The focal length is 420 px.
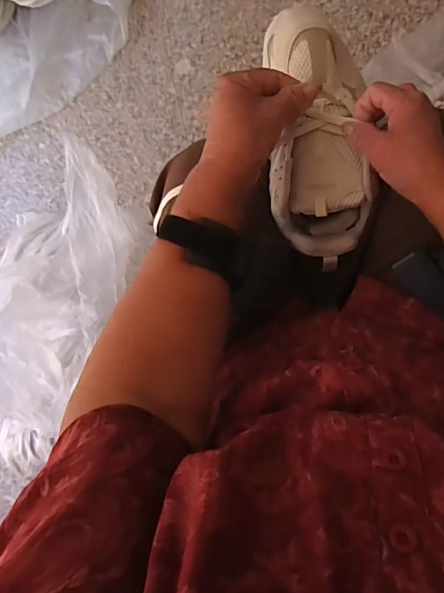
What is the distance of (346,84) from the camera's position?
1.276ft

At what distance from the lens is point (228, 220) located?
1.071 ft

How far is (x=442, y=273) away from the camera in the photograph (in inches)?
12.66

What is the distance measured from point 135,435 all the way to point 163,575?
89 millimetres

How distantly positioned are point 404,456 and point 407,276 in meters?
0.17

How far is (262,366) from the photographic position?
1.140ft

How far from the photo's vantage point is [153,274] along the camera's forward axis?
30.0cm

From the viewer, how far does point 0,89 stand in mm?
907

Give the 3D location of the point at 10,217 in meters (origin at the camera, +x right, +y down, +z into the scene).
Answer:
(-0.440, -0.176, 0.939)

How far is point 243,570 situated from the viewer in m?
0.18

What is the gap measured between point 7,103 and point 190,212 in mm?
785

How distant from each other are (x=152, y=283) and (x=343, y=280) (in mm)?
255

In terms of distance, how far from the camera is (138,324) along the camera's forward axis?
0.29m

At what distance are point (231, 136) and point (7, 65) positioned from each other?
0.82 metres

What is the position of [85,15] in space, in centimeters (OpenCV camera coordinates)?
(-27.0, -57.7, 85.3)

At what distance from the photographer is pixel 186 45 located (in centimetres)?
83.5

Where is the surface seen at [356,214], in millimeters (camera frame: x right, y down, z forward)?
(142, -87, 416)
